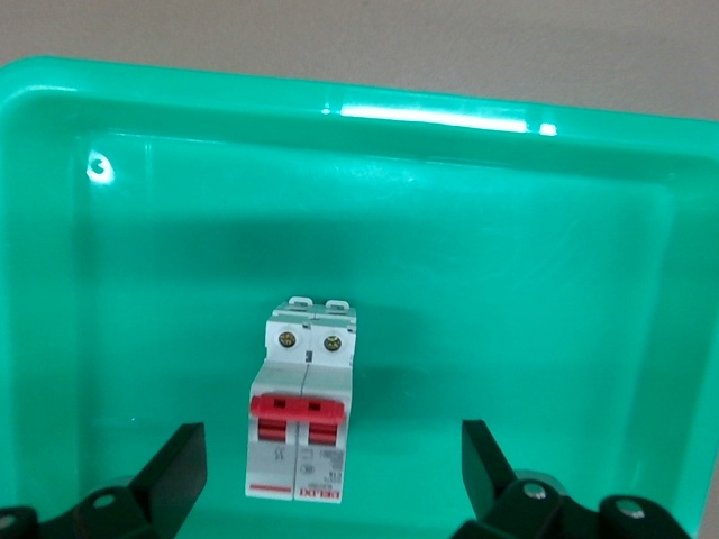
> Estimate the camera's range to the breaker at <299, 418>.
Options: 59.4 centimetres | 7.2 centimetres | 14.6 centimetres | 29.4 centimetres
14.6 centimetres
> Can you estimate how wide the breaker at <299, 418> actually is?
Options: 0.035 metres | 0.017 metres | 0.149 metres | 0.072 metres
0.035 metres
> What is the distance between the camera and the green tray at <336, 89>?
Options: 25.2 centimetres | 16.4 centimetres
16.4 centimetres
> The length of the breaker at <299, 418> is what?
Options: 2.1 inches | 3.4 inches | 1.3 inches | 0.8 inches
3.4 inches
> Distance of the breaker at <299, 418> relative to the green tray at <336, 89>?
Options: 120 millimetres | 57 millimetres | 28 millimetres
120 millimetres
